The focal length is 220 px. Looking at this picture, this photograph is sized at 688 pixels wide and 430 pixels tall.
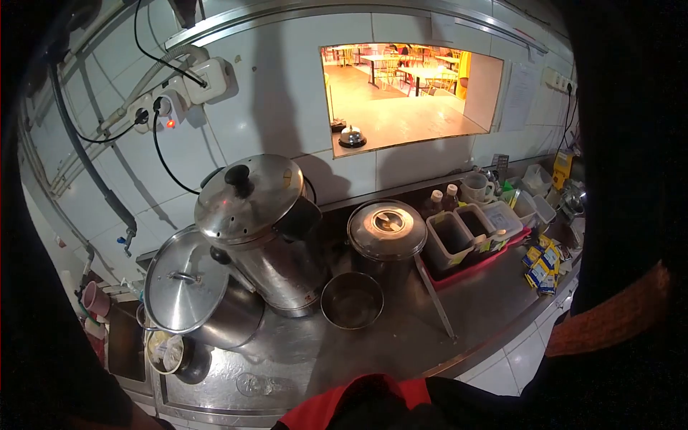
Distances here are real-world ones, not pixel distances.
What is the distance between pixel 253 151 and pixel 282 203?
24.0 centimetres

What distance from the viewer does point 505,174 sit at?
0.725 m

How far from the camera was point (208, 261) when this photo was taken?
1.582 ft

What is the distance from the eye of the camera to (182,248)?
0.495m

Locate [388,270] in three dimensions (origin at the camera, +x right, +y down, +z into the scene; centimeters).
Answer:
(13.8, 15.5, 60.4)

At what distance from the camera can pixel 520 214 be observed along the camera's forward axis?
2.276 feet

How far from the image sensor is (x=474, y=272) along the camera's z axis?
24.39 inches

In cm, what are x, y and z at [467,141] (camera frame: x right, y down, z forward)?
(45.1, -26.5, 65.4)

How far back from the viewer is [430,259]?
2.072ft

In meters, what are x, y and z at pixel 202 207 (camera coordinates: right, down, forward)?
(-0.272, -0.018, 0.379)

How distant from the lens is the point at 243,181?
344 millimetres

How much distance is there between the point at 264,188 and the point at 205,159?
0.186 metres

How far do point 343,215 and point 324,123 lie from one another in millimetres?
359

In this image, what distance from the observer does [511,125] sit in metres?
0.632

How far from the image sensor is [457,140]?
640mm
